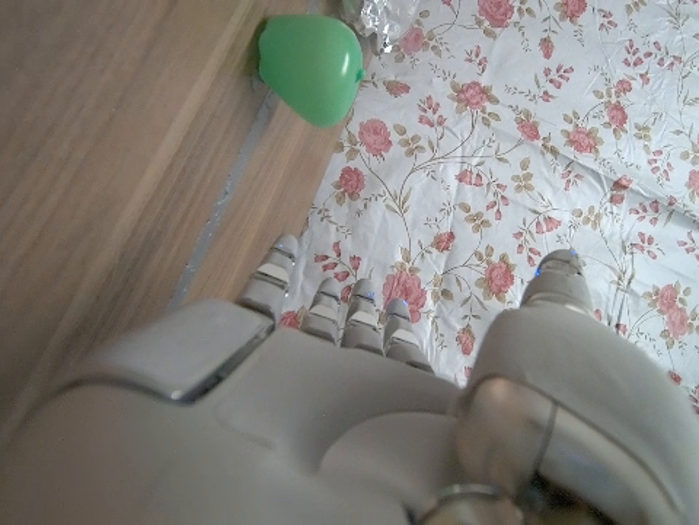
Does the green ball seen at (310,64) appear closer to the camera than the spot at pixel (501,245) in this picture? Answer yes or no.
Yes.

What distance is the spot at pixel (29,203) from the camera at? I need it in inches.
5.8 inches.

does the spot at pixel (698,353) sit further than 10 inches away from the lens
Answer yes or no.
Yes.

what depth is the spot at pixel (291,45) at
I need it in inches.
9.5 inches.

what depth is the spot at pixel (462,51) at
I need it in inches.
24.8 inches.

From the spot at pixel (698,353), how far is the green ball seen at (310,64)? I need it in inches.
32.7 inches.

